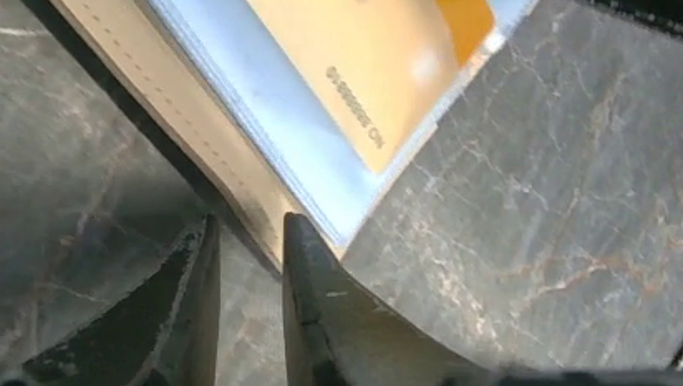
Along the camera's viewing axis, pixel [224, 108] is 13.8cm out.
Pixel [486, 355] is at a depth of 22.6cm.
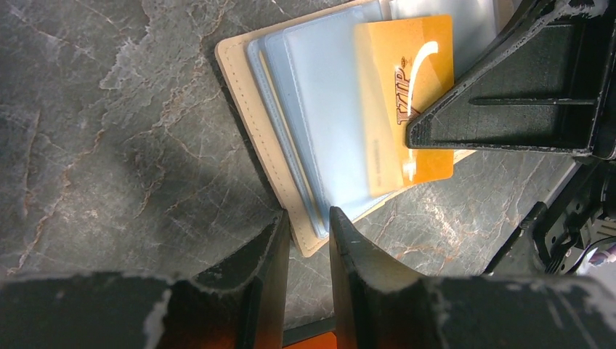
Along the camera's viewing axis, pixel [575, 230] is 27.4cm out.
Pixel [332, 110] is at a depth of 14.4cm.
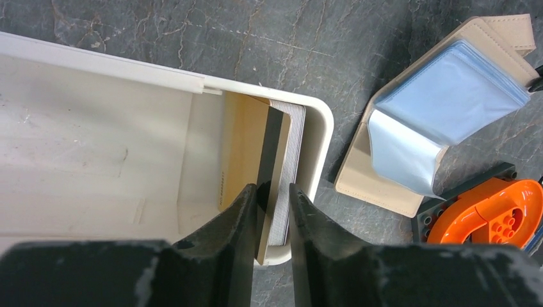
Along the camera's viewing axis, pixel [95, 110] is 15.8cm out.
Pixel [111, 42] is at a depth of 15.5cm.
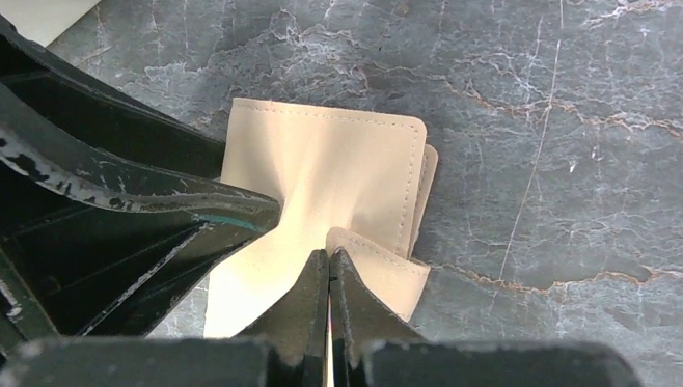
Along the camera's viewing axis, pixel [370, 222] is 15.9cm out.
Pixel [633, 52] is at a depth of 14.1cm.
